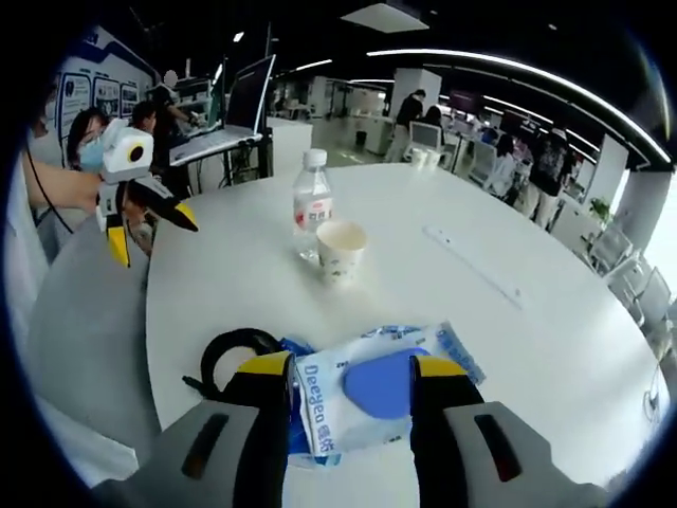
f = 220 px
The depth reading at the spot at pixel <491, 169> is 2164 millimeters.
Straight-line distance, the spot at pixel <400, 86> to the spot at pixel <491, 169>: 3329 millimeters.
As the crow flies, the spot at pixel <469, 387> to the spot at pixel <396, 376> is 160 millimeters.
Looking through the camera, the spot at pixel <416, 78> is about 3539 millimeters away.
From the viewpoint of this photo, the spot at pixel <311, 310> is 295 millimeters away.
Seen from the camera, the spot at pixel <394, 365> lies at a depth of 219 millimeters.
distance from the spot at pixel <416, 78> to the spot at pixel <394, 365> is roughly 5376 millimeters
